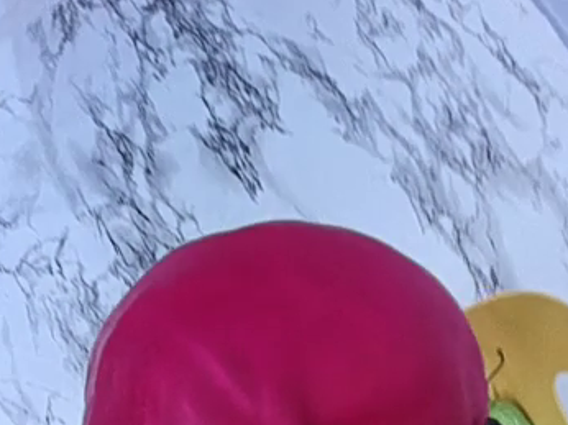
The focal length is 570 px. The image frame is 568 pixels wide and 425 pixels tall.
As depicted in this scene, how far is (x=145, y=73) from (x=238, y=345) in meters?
0.38

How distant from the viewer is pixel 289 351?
7.0 cm

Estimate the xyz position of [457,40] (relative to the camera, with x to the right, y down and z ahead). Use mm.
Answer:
(148, -145, 451)

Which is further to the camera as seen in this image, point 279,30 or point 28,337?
point 279,30

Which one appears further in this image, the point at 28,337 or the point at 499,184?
the point at 499,184

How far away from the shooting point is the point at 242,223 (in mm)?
384

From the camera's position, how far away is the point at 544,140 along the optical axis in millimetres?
424

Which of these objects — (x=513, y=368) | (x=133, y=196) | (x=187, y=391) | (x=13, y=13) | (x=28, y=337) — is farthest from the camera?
(x=13, y=13)

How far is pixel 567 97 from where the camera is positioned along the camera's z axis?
44.0 cm

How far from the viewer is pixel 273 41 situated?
437 millimetres

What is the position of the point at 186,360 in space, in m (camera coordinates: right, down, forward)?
(-0.012, 0.019, 0.069)

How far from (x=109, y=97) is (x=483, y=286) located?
308 mm

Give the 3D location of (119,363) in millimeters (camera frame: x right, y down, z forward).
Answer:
(-22, 21, 74)

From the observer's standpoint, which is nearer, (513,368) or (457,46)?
(513,368)

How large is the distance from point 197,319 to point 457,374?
0.04m

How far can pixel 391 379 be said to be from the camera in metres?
0.07

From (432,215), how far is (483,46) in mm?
167

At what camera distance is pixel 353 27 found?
0.45 meters

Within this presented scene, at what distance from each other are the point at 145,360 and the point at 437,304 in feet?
0.14

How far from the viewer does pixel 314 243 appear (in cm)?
8.4

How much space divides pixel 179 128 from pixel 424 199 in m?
0.18

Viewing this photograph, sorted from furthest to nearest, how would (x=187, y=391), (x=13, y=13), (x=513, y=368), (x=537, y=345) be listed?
(x=13, y=13), (x=513, y=368), (x=537, y=345), (x=187, y=391)

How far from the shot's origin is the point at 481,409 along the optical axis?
0.272 feet
